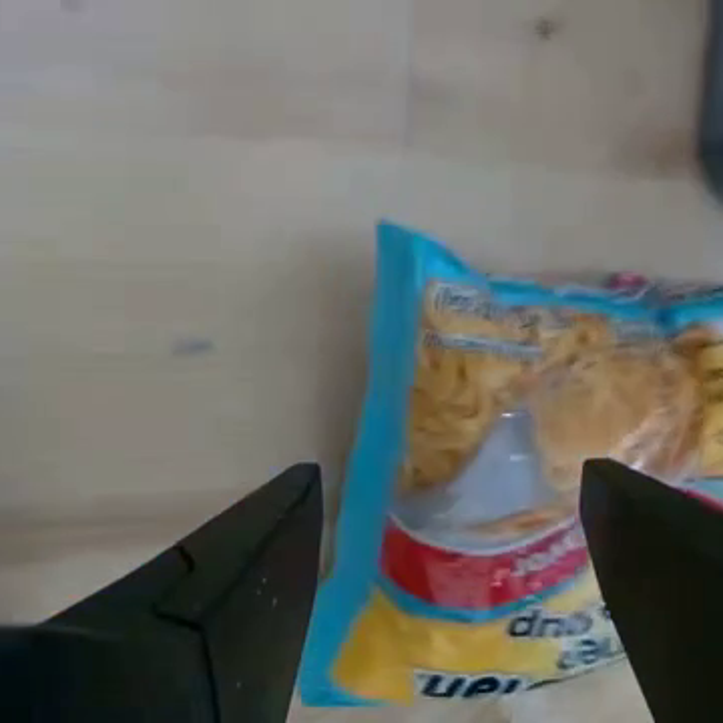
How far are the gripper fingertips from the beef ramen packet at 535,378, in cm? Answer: 2.9 cm.
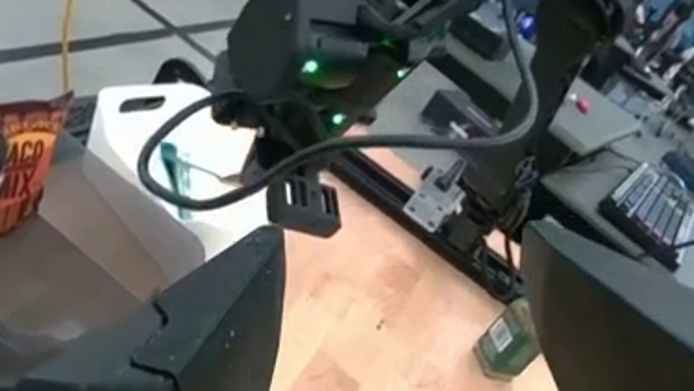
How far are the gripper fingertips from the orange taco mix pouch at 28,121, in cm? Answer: 39.0 cm.
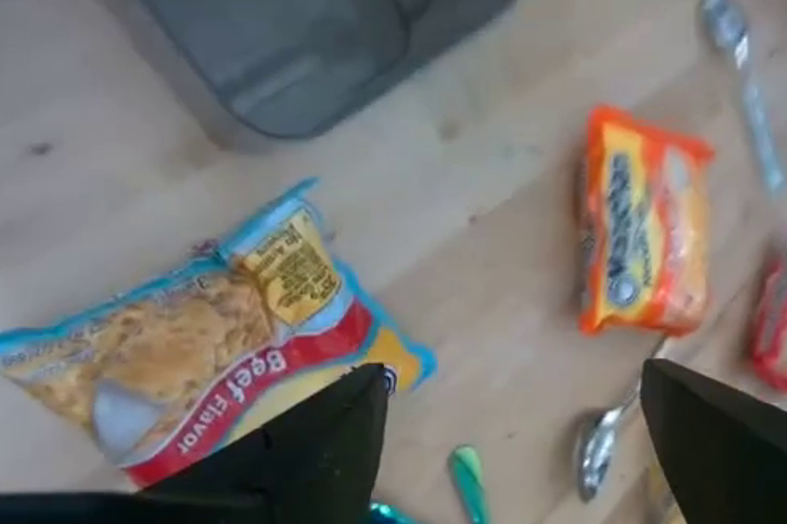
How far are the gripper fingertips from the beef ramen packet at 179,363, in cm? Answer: 13.7 cm.
